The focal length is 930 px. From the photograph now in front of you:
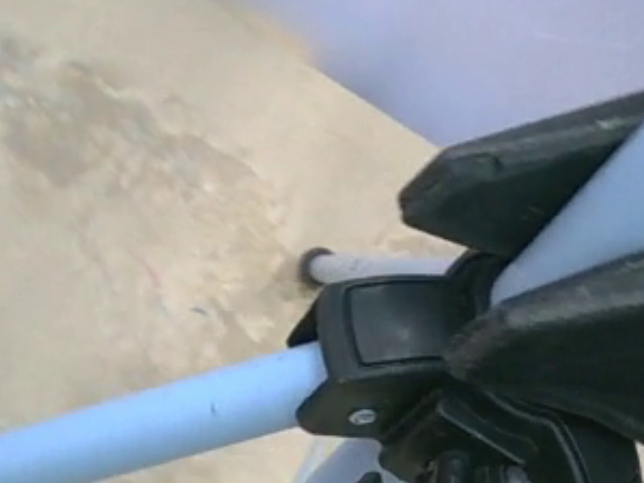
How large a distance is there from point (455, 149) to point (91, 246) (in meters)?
0.332

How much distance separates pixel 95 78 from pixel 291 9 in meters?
0.154

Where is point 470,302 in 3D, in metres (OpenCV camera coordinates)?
(0.024, 0.010, 0.144)

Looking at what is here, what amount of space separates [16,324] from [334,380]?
29.3 cm

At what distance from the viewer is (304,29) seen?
61.3cm

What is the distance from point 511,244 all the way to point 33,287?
0.312 meters

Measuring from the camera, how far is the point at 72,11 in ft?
1.738

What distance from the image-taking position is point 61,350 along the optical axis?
0.404 meters

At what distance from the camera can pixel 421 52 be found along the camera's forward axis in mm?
598

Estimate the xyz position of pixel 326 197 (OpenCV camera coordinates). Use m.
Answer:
(0.005, -0.024, 0.526)

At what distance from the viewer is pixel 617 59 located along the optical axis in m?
0.554

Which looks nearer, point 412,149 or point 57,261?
point 57,261

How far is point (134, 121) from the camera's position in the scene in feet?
1.638

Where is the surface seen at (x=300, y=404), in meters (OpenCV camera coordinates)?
(-0.003, 0.026, 0.147)

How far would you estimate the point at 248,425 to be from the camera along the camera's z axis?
5.98 inches

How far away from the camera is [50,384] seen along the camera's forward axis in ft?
1.288

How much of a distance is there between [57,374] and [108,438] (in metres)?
0.252

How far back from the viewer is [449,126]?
2.049 ft

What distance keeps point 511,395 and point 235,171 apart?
381 millimetres
